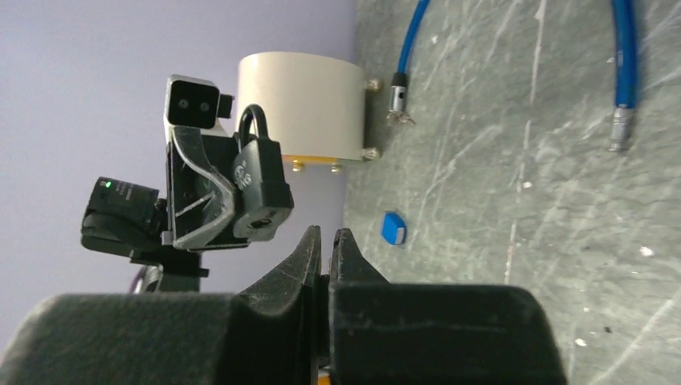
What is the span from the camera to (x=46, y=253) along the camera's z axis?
67.1 centimetres

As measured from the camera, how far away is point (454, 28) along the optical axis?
442mm

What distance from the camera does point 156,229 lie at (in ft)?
1.094

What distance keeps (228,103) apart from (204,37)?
1.539 feet

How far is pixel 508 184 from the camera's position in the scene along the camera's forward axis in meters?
0.358

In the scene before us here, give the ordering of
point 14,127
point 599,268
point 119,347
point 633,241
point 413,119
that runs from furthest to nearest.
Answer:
point 14,127 → point 413,119 → point 599,268 → point 633,241 → point 119,347

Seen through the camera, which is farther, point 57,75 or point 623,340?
point 57,75

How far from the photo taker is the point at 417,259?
1.720 feet

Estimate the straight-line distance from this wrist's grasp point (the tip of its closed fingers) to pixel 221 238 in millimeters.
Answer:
148

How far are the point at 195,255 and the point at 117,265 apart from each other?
47.2 cm

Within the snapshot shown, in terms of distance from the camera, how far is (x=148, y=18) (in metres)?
0.667

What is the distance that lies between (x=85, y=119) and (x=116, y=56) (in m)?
0.134

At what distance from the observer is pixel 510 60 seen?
35.8 cm

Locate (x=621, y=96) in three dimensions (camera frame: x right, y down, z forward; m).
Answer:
(0.198, -0.068, 0.248)

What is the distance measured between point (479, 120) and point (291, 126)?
11.38 inches

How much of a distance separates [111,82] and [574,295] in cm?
80.3

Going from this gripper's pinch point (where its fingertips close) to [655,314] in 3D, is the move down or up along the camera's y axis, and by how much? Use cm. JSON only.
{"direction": "down", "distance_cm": 6.6}

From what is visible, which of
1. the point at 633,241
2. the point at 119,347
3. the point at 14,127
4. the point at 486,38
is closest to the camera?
the point at 119,347

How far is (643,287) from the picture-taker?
0.796 ft

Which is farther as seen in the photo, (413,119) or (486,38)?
(413,119)

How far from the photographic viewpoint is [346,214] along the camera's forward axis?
818 millimetres

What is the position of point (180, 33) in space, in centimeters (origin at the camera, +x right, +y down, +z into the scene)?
(-33.2, -31.4, 68.8)

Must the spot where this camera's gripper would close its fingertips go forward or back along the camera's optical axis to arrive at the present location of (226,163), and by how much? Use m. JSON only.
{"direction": "forward", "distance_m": 0.144}

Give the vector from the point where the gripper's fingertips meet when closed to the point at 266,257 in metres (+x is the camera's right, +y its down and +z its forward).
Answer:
(-0.183, 0.139, 0.667)

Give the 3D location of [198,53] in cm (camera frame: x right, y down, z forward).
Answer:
(-30.1, -28.0, 70.4)

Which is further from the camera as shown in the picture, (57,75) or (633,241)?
(57,75)

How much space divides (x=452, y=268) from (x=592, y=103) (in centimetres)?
24.7
